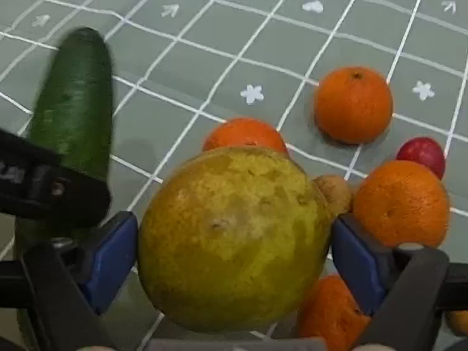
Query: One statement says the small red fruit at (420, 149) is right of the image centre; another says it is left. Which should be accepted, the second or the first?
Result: the first
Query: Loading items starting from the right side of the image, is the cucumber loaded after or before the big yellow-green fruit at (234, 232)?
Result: after
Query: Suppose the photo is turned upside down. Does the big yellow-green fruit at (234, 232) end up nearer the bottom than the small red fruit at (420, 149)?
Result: no
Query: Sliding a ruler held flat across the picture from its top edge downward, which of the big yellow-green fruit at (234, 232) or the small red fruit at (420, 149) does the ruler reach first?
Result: the small red fruit
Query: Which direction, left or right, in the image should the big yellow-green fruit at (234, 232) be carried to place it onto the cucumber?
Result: left
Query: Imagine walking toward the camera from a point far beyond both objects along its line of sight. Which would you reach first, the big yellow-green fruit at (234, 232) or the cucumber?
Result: the cucumber
